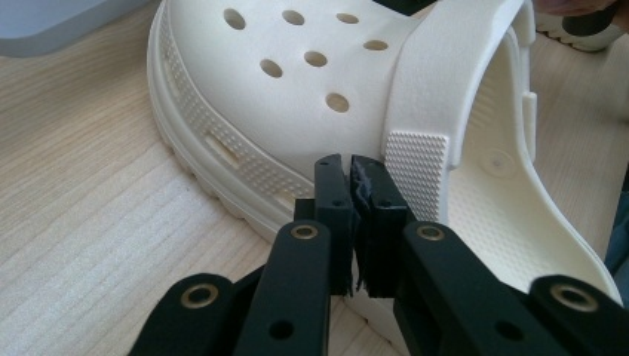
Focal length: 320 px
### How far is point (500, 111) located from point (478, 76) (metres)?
Approximately 0.076 m.

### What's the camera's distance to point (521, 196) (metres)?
Approximately 0.156 m.

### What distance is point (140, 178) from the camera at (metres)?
Approximately 0.147 m.

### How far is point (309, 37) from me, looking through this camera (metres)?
Approximately 0.106 m.

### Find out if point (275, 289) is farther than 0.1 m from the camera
No.

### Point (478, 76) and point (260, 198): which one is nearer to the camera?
Point (478, 76).

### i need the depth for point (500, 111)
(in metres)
Approximately 0.147 m.

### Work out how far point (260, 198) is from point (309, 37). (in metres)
Approximately 0.058 m.

